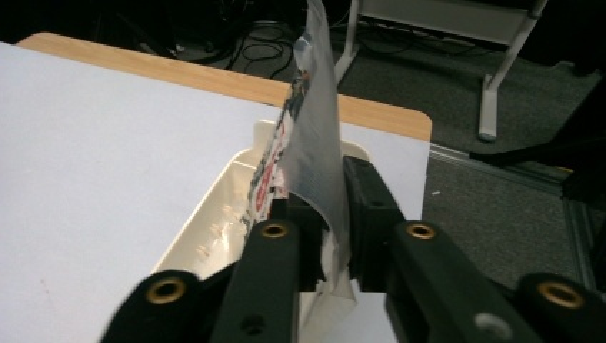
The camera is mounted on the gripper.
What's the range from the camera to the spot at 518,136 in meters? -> 1.4
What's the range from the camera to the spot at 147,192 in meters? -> 0.4
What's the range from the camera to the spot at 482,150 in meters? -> 1.3
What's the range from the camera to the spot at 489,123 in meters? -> 1.3
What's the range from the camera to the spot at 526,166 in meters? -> 1.2
